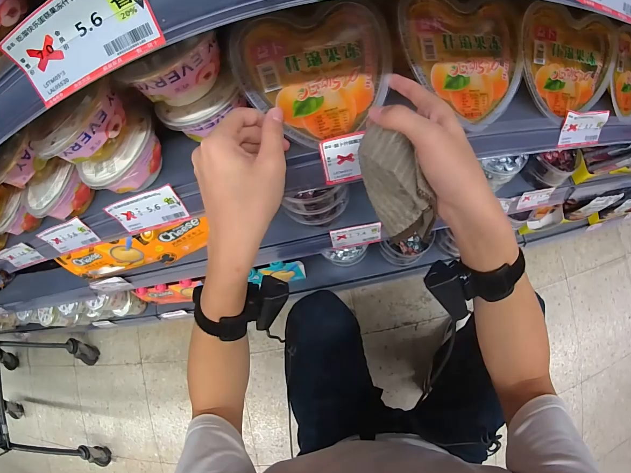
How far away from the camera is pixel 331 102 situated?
1.046 feet

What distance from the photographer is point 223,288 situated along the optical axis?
11.79 inches

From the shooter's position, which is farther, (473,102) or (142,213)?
(142,213)

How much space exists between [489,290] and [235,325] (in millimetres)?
265

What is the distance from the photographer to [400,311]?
97.3cm

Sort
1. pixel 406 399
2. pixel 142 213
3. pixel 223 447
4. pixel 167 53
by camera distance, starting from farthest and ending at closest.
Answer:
pixel 406 399 → pixel 142 213 → pixel 223 447 → pixel 167 53

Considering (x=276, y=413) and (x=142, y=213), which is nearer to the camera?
(x=142, y=213)

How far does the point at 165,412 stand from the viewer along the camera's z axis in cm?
95.0

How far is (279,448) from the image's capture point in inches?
34.91

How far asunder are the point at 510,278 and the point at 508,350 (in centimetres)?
9.4

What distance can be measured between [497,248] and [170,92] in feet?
1.088

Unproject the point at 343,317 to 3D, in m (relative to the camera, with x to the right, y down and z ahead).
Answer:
(0.062, 0.180, 0.722)

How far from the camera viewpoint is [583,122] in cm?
32.2

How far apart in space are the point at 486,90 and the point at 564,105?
0.125m

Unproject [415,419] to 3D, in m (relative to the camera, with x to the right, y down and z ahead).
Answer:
(0.211, 0.369, 0.578)

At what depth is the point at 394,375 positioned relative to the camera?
0.916 metres

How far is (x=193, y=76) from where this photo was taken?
258 mm

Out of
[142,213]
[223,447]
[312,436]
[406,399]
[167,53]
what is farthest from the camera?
[406,399]

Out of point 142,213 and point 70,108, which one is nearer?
point 70,108

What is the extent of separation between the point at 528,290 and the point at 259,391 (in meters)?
0.886

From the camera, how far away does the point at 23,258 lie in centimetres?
39.0

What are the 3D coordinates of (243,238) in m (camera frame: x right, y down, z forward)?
(-0.062, 0.002, 0.283)

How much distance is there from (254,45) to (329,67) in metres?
0.078
